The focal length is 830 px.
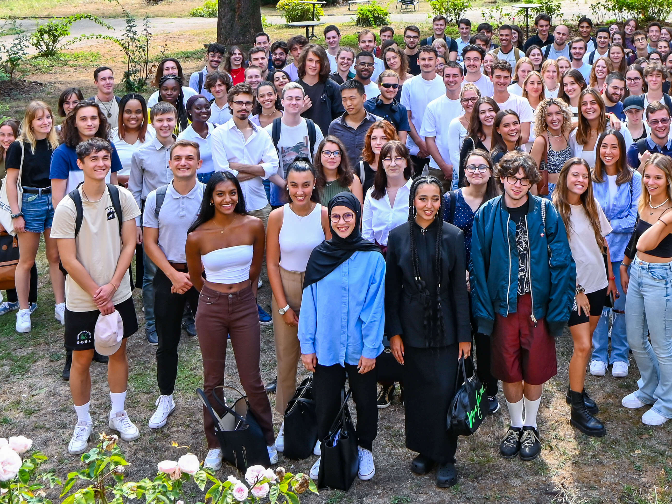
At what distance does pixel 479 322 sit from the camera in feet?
16.1

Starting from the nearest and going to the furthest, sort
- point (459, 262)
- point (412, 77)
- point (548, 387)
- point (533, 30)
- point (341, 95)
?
point (459, 262) → point (548, 387) → point (341, 95) → point (412, 77) → point (533, 30)

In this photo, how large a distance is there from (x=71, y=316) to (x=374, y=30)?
63.0 feet

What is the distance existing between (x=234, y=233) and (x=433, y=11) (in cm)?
1879

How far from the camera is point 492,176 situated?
5.48 meters

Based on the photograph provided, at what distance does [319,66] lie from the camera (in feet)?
27.7

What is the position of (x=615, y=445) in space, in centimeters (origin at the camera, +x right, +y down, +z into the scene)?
(177, 123, 517)

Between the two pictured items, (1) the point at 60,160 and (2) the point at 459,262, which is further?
(1) the point at 60,160

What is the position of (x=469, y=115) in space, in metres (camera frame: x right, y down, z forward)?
(1.14, -1.16, 7.04)

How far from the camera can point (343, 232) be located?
4.65 m

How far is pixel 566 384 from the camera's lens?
237 inches

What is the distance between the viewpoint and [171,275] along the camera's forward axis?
18.0 ft

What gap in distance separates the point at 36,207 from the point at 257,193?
1.77m

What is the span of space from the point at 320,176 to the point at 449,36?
1222 cm

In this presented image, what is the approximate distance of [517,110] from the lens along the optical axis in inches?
300

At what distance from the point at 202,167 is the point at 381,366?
286cm

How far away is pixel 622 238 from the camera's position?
5859mm

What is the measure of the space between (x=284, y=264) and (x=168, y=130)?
2096mm

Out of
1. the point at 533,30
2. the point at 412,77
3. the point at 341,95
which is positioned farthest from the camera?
the point at 533,30

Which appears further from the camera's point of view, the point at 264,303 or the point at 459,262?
the point at 264,303

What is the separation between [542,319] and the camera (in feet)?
16.0

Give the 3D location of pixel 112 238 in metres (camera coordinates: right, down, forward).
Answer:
(-1.40, -0.08, 5.40)

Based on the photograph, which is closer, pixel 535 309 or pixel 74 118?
pixel 535 309
